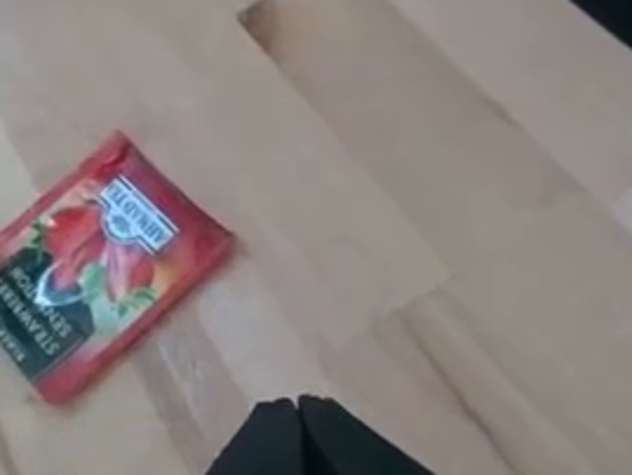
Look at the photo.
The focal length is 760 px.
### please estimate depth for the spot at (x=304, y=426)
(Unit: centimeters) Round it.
9 centimeters.

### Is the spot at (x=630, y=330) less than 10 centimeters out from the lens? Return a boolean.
False

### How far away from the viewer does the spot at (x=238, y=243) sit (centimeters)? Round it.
24 centimeters.

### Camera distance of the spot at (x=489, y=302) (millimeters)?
218 millimeters.

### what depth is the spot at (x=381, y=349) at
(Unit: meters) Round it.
0.21 meters.

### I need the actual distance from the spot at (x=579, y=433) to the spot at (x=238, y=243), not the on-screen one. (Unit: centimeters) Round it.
11 centimeters.

